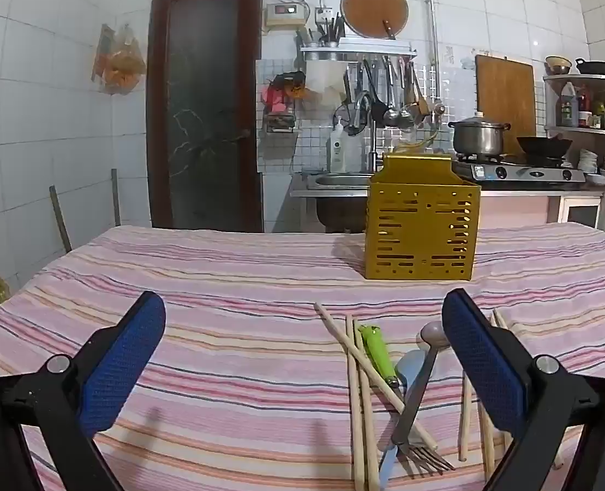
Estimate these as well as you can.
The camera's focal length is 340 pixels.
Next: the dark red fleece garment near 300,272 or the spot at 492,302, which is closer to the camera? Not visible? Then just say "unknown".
unknown

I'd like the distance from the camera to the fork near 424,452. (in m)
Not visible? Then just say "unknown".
I'd say 0.175 metres.

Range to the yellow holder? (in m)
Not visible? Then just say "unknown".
0.418 metres or so.

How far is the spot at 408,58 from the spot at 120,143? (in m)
Around 1.659 metres.

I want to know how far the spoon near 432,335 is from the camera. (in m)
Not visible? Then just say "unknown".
Somewhere near 0.294 metres.

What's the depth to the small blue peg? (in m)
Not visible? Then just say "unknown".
unknown

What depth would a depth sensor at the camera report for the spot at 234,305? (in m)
The spot at 234,305 sits about 0.369 metres away.

